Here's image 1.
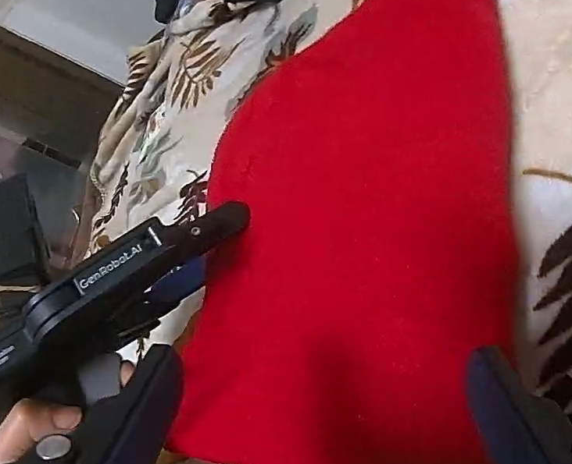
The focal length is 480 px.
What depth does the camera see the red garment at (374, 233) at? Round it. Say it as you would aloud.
Twenty-one centimetres.
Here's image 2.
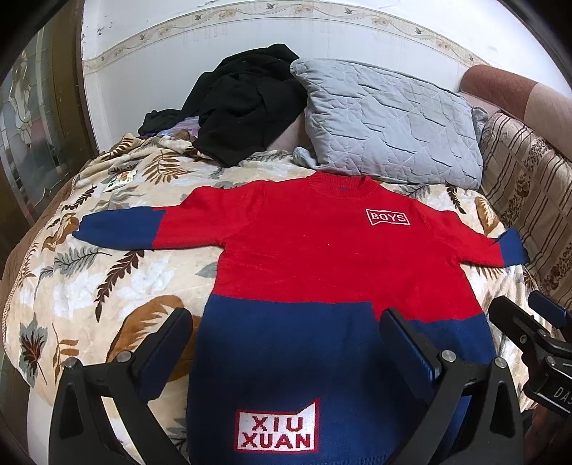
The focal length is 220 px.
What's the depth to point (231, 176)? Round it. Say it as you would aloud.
Forty-eight centimetres.
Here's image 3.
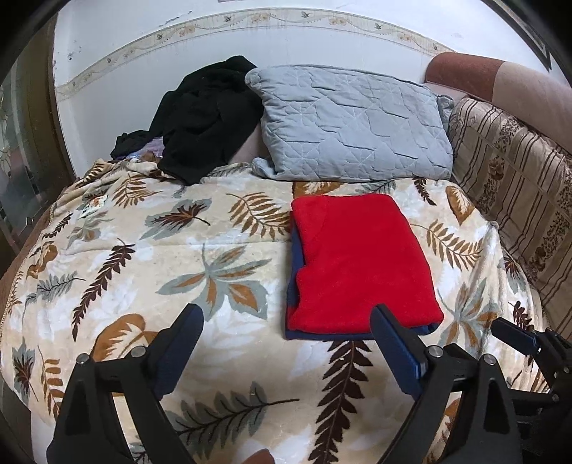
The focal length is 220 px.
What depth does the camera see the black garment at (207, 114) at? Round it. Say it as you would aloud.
Fifty-two centimetres.
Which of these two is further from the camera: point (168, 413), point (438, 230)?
Point (438, 230).
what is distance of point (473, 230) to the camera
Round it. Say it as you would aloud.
Thirty-eight centimetres.
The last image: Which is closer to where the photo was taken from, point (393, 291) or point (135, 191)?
Point (393, 291).
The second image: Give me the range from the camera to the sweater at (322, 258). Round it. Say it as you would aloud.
Thirty-one centimetres.
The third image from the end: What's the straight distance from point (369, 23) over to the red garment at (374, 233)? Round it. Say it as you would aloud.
Fourteen centimetres.
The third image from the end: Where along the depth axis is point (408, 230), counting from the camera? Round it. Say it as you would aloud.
Twenty centimetres.
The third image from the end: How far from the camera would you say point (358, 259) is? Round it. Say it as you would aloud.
Twenty-one centimetres.
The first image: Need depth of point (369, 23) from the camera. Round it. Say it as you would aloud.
Twenty-seven centimetres.
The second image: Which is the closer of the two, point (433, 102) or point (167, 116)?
Point (433, 102).
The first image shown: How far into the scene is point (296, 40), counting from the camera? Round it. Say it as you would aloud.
Forty-two centimetres.
